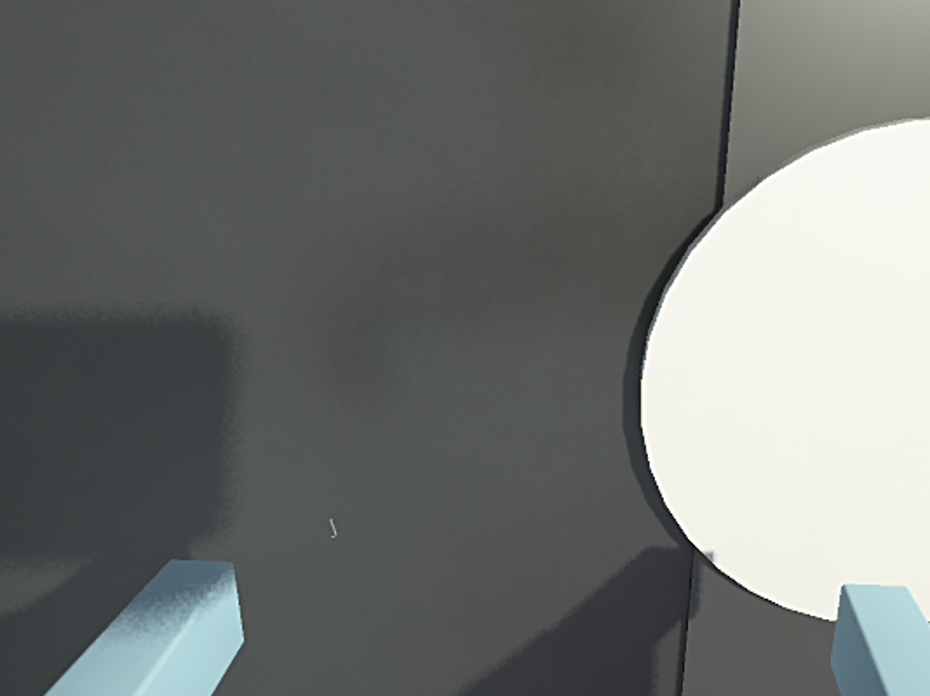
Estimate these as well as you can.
Q1. What is the distance that the fingertips are from the coaster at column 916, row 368, in centimetres? Answer in JSON.
A1. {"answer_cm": 8.3}

Q2. Could you work out the full three-part move from my fingertips to the point at column 331, row 150, in centimetres? Answer in JSON. Positive means right and down and forward.
A2. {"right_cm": -3.9, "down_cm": -6.2, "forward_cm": 4.7}

Q3. What offset, measured in the gripper's frame, separates the fingertips from the point at column 491, row 662, in centimetres? Answer in JSON. Positive means right and down and forward.
A3. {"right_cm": -1.5, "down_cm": 5.0, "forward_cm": 4.7}

